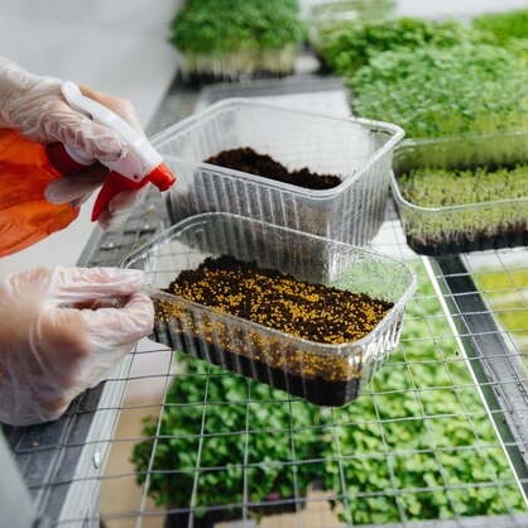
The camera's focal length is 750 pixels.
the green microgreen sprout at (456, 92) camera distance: 67.6 centimeters.
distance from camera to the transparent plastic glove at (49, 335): 41.6 centimeters.
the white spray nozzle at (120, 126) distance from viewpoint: 48.7 centimeters.
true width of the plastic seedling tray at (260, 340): 9.9 centimeters.
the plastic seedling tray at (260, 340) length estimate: 18.5 centimeters.
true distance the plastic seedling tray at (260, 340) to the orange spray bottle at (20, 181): 20.8 centimeters.
